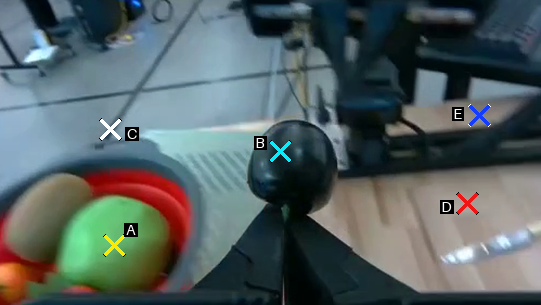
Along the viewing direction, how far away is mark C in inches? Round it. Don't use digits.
ninety-three inches
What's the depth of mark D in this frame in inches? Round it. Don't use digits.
eighteen inches
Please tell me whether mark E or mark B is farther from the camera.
mark E
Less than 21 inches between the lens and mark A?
yes
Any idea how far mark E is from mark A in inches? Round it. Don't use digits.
twenty-four inches
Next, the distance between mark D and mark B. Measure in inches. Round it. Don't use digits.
eighteen inches
